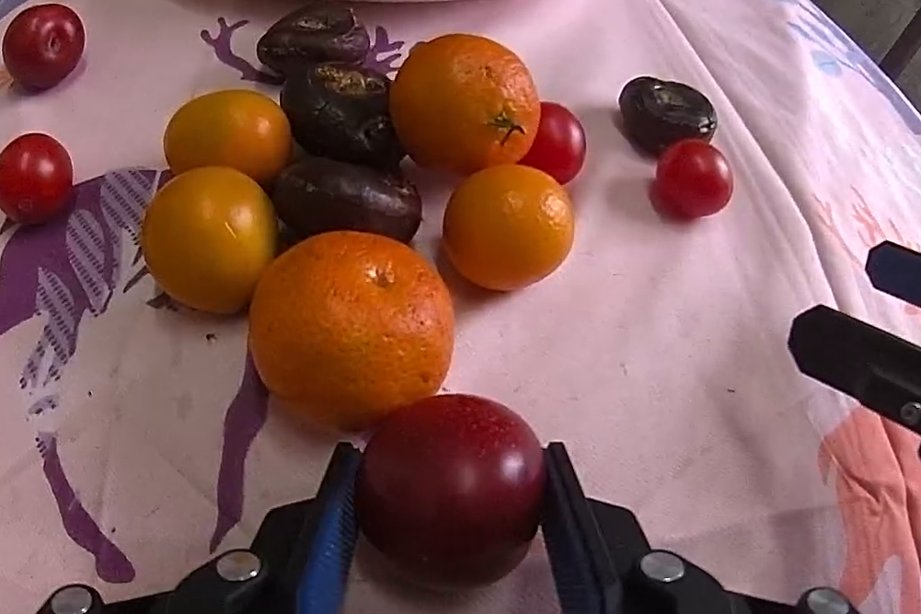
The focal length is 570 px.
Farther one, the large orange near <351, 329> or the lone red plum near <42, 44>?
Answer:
the lone red plum
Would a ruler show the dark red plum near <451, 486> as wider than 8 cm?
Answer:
no
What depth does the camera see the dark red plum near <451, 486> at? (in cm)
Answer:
9 cm
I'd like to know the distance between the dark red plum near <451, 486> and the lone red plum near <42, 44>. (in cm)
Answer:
23 cm
